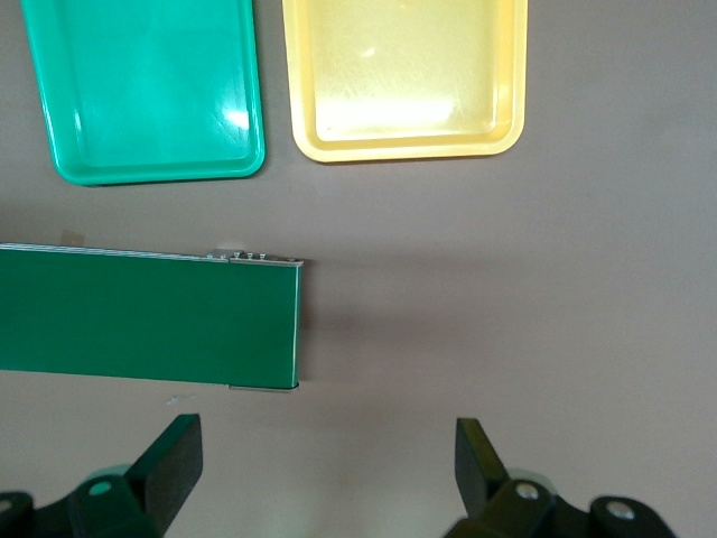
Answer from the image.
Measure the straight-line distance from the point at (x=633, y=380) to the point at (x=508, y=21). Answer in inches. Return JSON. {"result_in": 19.1}
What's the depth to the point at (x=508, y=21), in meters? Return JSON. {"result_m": 0.481}
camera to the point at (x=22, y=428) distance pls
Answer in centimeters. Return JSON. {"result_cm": 60.8}
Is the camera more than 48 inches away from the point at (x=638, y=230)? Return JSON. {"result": false}
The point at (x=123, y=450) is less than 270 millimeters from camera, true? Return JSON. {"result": false}
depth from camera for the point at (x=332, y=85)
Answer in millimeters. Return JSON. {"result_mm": 506}
